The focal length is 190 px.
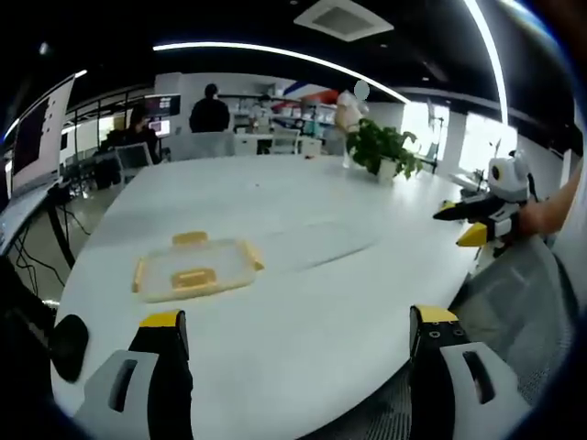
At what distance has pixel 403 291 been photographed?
255 millimetres

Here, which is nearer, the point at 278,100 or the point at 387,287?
the point at 387,287

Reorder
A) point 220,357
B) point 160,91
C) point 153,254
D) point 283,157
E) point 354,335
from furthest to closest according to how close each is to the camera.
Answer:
point 160,91
point 283,157
point 153,254
point 354,335
point 220,357

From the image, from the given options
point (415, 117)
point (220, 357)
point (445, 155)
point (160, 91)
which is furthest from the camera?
point (415, 117)

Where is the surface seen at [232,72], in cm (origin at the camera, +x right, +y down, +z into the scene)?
(-169.1, -376.7, 371.0)

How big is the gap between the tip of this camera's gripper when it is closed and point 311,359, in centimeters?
10.0

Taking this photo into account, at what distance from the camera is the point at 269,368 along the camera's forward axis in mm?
148

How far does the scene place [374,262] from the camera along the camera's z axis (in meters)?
0.317

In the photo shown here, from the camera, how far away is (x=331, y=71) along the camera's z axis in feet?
13.344

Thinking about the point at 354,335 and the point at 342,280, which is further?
the point at 342,280

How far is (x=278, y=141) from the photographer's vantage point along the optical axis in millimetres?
2987

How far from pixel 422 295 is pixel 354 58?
197.01 inches

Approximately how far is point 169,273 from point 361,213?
46.1cm

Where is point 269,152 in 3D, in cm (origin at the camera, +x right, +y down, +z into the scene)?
(-48.3, -110.6, 303.1)

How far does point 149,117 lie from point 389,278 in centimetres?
321.4

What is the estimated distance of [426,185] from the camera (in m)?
1.009

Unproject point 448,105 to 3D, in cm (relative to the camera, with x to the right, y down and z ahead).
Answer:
(397.0, -304.6, 333.6)

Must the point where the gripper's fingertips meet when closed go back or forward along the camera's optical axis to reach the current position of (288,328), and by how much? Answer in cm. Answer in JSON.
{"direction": "forward", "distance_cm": 7.0}

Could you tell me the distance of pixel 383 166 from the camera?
77.3 cm

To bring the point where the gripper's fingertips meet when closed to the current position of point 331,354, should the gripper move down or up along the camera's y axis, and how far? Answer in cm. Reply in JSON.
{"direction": "down", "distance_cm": 9.1}

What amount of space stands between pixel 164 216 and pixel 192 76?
518.7 cm

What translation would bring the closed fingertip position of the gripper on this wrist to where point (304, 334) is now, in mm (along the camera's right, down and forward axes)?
(8, 76, 66)

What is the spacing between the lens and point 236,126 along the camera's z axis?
4514 millimetres

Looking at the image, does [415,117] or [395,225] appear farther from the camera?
[415,117]

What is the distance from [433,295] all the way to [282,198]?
16.99 inches

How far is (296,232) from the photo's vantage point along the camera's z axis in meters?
0.382

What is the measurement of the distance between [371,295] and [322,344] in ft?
0.351
